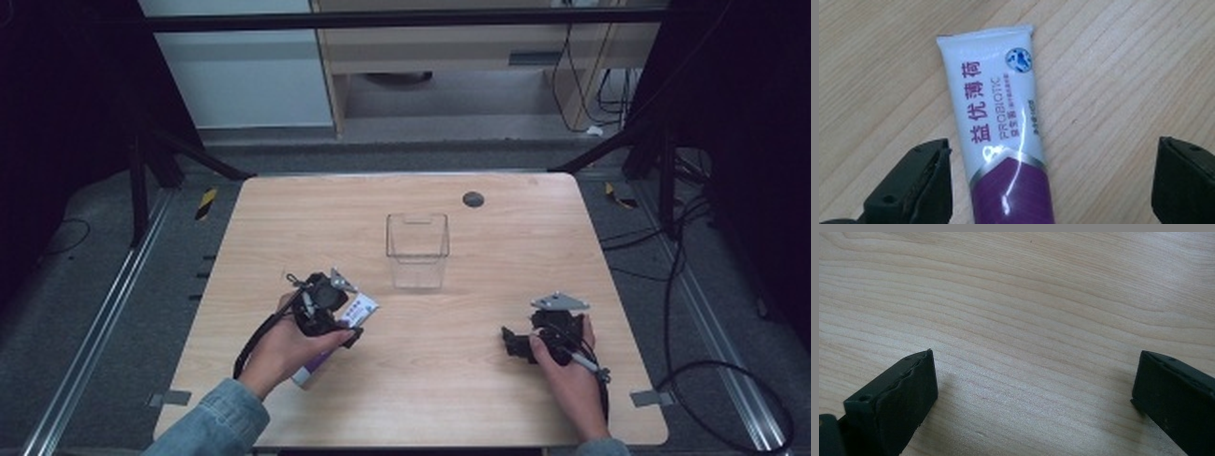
lens-to-toothpaste tube @ (1012, 183) distance: 0.14 m
d(point (823, 116), the toothpaste tube @ (1012, 183)): 0.10 m
point (823, 116) camera distance: 0.17 m
point (989, 94) distance from lens: 0.15 m
point (892, 67) depth from viewpoint: 0.17 m
estimated depth of point (845, 90): 0.17 m
